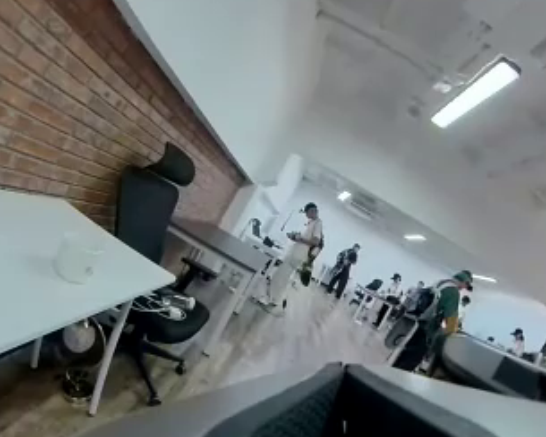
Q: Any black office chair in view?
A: Yes.
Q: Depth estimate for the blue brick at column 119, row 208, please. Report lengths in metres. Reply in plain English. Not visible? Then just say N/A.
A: N/A
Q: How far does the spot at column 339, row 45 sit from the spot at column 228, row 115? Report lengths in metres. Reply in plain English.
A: The vector from the spot at column 228, row 115 to the spot at column 339, row 45 has a length of 1.77 m.
